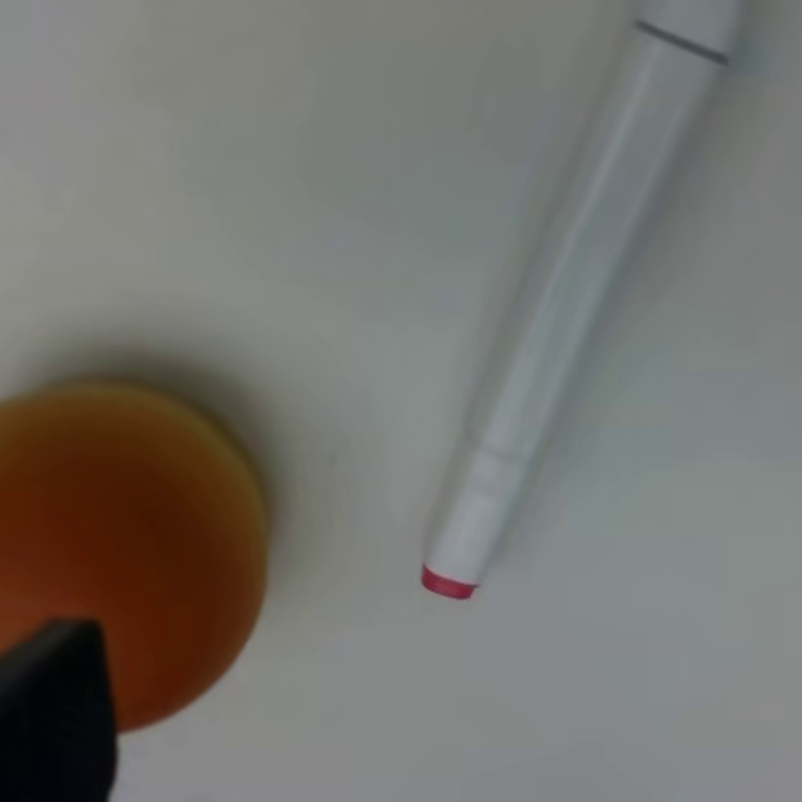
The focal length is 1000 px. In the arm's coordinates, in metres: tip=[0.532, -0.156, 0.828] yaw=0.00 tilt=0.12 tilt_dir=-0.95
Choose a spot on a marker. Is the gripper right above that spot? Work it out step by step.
Marker: at (572, 319)
Spot straight below the gripper: (443, 317)
Error right in the picture ≈ 0.025 m
Error up in the picture ≈ 0.003 m
Picture right, in the arm's axes = (cos(yaw), sin(yaw)) = (cos(0.00), sin(0.00)) = (1.000, 0.000)
Picture up, in the arm's axes = (-sin(yaw), cos(yaw)) = (0.000, 1.000)
Move = error right * picture right + error up * picture up = 0.025 * (1.000, 0.000) + 0.003 * (0.000, 1.000) = (0.025, 0.003) m
New position = tip + move = (0.532, -0.156) + (0.025, 0.003) = (0.557, -0.153) m
Length of the move = sqrt(0.025^2 + 0.003^2) = 0.025 m
Lined up (within 0.02 m)? 0.025 >= 0.02, so no
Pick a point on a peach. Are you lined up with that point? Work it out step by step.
Peach: at (87, 543)
Spot straight below the gripper: (443, 317)
Error right in the picture ≈ -0.064 m
Error up in the picture ≈ -0.018 m
Picture right, in the arm's axes = (cos(yaw), sin(yaw)) = (cos(0.00), sin(0.00)) = (1.000, 0.000)
Picture up, in the arm's axes = (-sin(yaw), cos(yaw)) = (0.000, 1.000)
Move = error right * picture right + error up * picture up = -0.064 * (1.000, 0.000) + (-0.018) * (0.000, 1.000) = (-0.064, -0.018) m
New position = tip + move = (0.532, -0.156) + (-0.064, -0.018) = (0.468, -0.174) m
Length of the move = sqrt((-0.064)^2 + (-0.018)^2) = 0.066 m
Lined up (within 0.02 m)? 0.066 >= 0.02, so no
